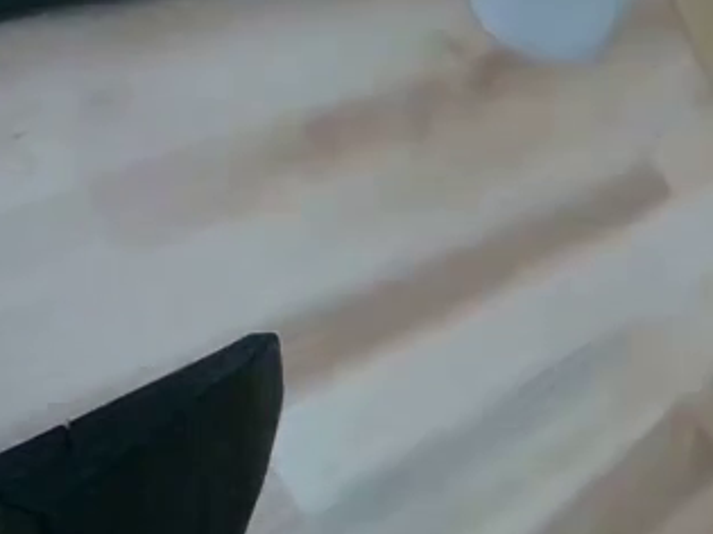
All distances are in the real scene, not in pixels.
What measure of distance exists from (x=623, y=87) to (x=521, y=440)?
0.798ft

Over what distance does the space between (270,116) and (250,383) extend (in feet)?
0.98

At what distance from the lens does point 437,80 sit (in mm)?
413

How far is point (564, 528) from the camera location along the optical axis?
1.013 feet

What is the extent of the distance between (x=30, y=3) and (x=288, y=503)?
0.882 feet

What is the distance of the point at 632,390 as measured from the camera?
34.4cm

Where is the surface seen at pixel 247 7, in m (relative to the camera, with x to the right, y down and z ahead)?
(-0.057, -0.141, 0.410)

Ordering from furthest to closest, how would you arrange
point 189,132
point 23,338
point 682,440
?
point 189,132
point 682,440
point 23,338

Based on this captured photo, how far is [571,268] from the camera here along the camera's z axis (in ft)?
1.22

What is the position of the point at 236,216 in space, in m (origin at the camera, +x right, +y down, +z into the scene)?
(-0.053, -0.024, 0.352)

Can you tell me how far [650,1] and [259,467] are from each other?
0.49m

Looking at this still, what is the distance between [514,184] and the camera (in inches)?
15.32

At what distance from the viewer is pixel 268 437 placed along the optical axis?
0.347 ft

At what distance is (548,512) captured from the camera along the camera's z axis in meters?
0.31

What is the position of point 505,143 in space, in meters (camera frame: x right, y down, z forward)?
(0.084, -0.069, 0.401)

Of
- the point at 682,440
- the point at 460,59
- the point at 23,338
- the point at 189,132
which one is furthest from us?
the point at 460,59

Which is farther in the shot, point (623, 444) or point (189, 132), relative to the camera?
point (189, 132)

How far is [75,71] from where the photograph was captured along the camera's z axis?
37.3 centimetres

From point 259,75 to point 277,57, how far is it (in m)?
0.02

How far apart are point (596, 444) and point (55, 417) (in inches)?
8.83

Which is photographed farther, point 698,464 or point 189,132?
point 189,132

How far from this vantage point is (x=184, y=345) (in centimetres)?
32.0

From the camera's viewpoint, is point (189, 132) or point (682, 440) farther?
point (189, 132)
